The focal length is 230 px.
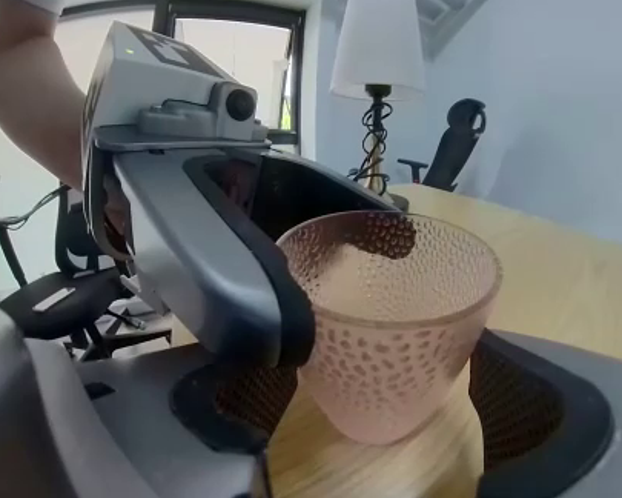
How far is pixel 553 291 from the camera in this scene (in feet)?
0.501

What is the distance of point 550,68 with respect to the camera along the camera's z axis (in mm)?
573

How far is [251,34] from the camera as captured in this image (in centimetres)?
118.1

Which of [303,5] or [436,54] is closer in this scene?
[303,5]

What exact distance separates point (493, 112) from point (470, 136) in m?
0.444

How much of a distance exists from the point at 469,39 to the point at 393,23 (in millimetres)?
1590

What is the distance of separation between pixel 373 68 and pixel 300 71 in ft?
4.553

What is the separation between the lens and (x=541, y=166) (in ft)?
2.692

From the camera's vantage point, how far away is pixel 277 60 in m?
1.336

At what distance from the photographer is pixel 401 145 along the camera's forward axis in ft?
5.059

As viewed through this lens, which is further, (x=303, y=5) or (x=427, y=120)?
(x=427, y=120)

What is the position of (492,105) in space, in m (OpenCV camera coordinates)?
(1.090, -0.896, 0.978)

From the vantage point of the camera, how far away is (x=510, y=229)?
286 mm

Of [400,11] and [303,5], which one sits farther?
[303,5]

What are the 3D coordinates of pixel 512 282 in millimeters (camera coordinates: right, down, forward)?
(201, 42, 181)

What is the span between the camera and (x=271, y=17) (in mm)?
1072

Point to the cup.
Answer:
(390,317)

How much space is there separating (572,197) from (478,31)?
126.2 cm
